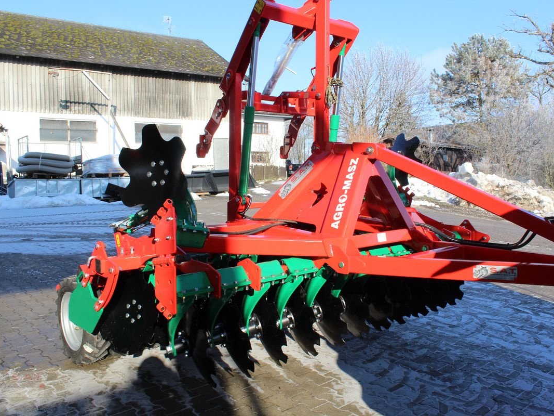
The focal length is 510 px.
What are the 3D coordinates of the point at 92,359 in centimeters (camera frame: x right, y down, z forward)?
(-133, 109, 369)

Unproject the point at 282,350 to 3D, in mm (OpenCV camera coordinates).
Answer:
(39, 1062, 3805)

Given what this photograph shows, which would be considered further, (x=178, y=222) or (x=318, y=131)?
(x=318, y=131)

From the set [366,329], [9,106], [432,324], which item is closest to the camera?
[366,329]

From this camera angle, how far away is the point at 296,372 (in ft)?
12.5

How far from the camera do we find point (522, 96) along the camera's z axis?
27.2 metres

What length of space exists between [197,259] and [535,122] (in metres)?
19.6

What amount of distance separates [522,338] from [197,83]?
22193mm

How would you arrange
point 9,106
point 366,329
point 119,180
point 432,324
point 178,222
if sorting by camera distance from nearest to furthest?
1. point 178,222
2. point 366,329
3. point 432,324
4. point 119,180
5. point 9,106

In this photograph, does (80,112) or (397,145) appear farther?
(80,112)

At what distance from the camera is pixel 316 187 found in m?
3.82

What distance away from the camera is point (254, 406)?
3270mm

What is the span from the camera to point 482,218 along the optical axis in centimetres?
1401

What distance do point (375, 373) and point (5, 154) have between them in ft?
66.2

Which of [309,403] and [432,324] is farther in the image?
[432,324]

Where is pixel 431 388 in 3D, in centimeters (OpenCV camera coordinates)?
(107, 125, 354)

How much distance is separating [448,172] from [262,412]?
87.2 feet

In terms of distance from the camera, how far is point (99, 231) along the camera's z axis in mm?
10037

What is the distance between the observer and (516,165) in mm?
19491

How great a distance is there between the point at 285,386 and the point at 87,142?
20.7m

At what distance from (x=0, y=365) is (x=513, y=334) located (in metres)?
4.30

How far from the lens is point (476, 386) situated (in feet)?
11.7

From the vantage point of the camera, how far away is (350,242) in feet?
10.5
